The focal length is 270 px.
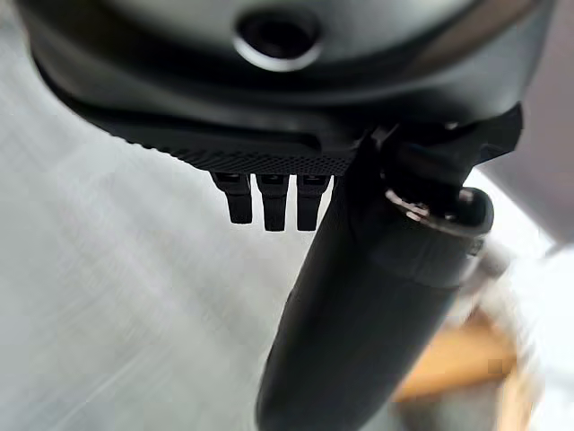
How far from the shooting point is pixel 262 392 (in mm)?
90

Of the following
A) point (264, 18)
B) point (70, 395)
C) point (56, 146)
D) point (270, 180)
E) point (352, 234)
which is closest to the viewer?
point (264, 18)

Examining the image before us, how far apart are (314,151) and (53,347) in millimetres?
602

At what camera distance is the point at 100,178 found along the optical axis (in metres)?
0.61

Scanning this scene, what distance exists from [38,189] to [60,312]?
0.27 meters

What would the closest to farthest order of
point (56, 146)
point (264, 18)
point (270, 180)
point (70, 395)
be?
point (264, 18)
point (270, 180)
point (70, 395)
point (56, 146)

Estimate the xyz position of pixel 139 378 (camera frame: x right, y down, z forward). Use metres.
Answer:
(-0.280, 0.266, 0.474)

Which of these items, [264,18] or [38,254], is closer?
[264,18]

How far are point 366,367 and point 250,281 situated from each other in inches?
22.90

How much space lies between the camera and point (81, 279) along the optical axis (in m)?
0.51

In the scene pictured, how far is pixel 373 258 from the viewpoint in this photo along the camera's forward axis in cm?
6.2

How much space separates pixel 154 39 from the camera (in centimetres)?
4.5

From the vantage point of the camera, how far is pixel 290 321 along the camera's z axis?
8.0cm

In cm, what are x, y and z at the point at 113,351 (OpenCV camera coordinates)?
(-32.7, 22.0, 47.7)

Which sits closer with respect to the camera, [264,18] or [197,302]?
[264,18]

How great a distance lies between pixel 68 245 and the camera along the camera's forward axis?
52.6 centimetres

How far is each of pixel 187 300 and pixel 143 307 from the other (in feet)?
0.26

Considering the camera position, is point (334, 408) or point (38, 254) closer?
point (334, 408)

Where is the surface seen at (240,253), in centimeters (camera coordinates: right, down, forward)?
(-14.3, 6.7, 65.6)

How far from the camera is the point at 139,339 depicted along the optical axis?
0.50 m

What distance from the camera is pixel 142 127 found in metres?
0.06

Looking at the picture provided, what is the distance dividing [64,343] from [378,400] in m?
0.58
